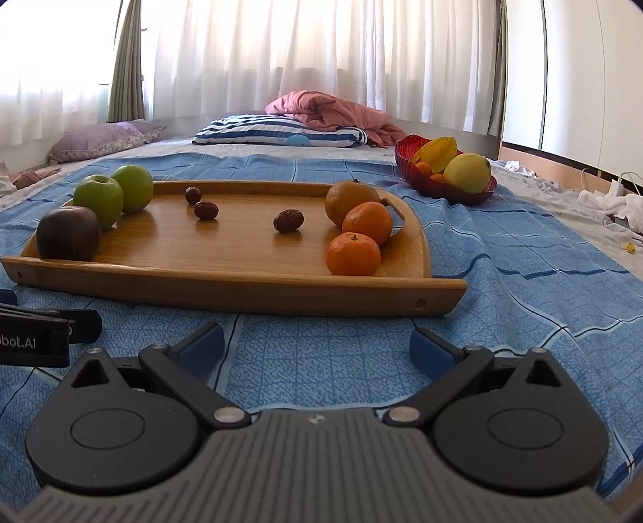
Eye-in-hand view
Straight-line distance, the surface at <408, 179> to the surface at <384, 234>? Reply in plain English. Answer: ~33.4 centimeters
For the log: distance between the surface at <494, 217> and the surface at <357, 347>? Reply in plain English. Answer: The distance is about 38.5 centimeters.
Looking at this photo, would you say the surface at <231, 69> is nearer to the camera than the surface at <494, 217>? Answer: no
